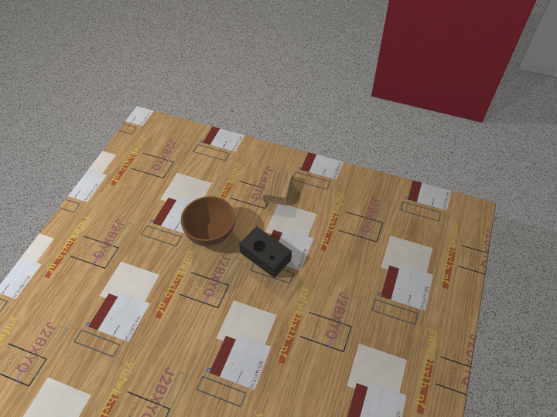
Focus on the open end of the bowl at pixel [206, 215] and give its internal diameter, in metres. 0.089m.
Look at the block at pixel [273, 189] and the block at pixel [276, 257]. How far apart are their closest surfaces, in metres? 0.077m.
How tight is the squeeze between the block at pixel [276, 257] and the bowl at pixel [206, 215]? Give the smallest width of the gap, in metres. 0.023m.
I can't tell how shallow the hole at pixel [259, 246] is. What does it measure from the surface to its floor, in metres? 0.016m.
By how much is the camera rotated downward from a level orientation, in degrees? 54°.
